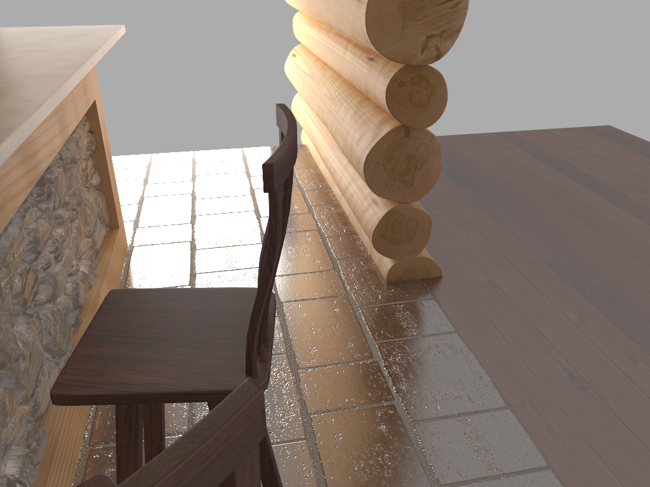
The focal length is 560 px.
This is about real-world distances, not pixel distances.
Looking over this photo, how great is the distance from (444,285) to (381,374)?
837 millimetres

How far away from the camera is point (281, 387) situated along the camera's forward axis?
2.36 metres

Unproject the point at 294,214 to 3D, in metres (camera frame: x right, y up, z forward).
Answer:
(-0.21, 0.20, 3.92)

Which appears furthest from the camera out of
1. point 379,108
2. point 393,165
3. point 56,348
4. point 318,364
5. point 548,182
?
point 548,182

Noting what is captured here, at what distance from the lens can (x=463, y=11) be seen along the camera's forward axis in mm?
2429

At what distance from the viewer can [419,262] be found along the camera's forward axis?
10.1 feet

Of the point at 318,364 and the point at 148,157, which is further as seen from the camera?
the point at 148,157

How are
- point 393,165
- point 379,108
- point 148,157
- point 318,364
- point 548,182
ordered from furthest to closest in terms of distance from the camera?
point 148,157
point 548,182
point 379,108
point 393,165
point 318,364

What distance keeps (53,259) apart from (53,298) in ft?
0.53

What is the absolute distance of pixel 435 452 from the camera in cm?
204

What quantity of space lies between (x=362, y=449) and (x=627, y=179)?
3.60 metres

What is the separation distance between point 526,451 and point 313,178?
294 cm

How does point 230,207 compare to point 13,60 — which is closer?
point 13,60

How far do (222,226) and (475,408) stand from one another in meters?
2.13

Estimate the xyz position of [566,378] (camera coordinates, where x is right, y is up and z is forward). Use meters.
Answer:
(1.03, -0.58, 2.40)

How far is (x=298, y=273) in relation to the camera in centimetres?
319

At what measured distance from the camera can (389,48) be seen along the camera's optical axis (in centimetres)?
244

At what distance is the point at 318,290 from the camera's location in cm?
304

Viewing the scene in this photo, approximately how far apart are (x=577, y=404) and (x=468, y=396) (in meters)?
0.43

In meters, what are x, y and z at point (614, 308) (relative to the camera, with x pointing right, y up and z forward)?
(1.48, -0.33, 2.87)

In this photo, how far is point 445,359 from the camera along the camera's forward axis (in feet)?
8.25

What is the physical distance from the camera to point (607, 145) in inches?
210

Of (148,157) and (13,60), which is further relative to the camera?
(148,157)
